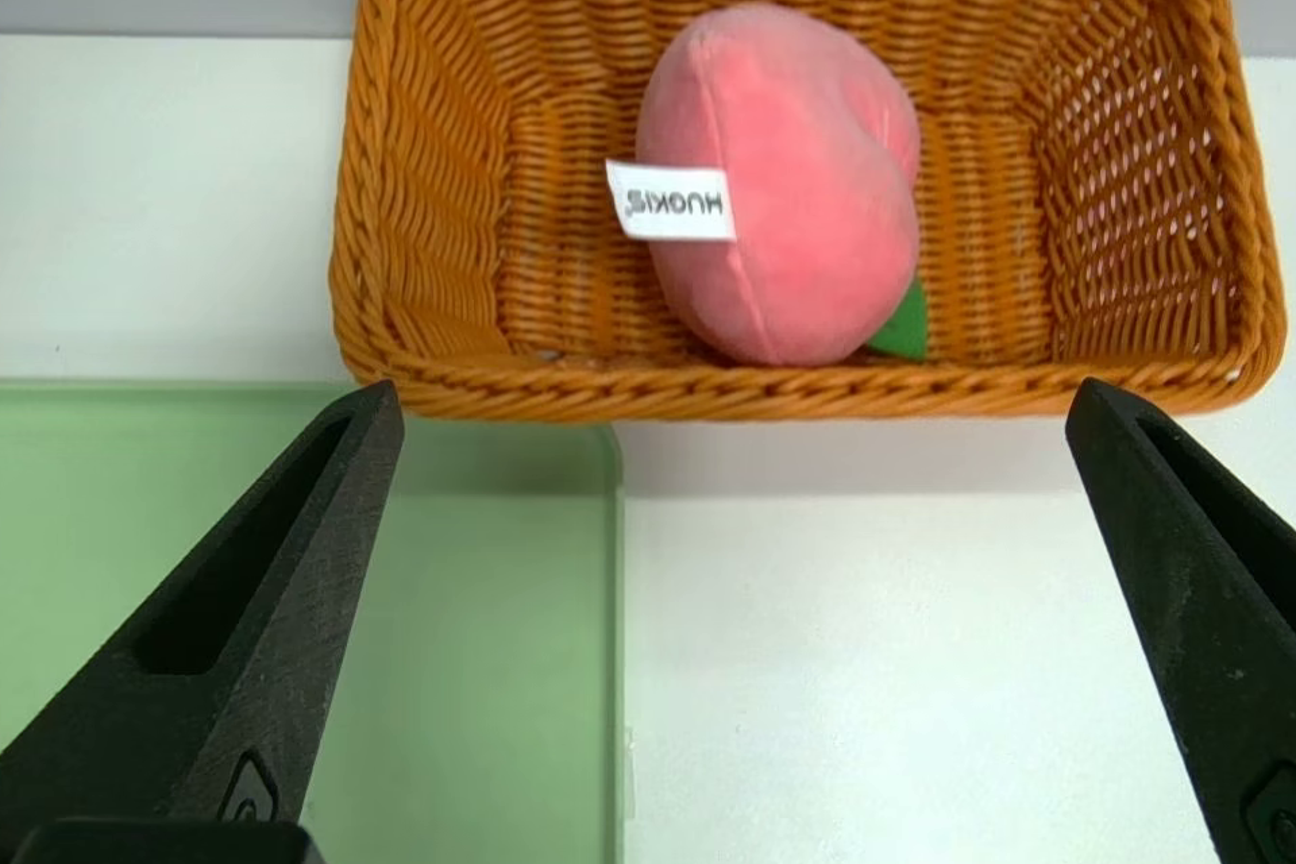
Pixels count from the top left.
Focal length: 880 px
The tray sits 33 cm from the camera.
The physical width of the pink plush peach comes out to 10 cm.
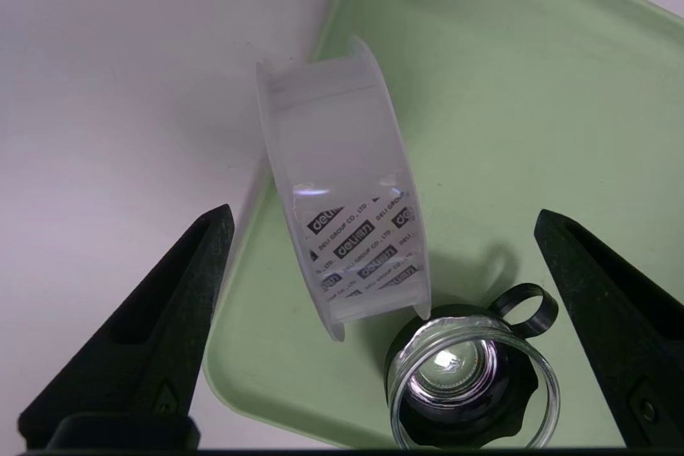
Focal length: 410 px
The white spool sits 11 cm from the camera.
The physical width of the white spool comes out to 4 cm.
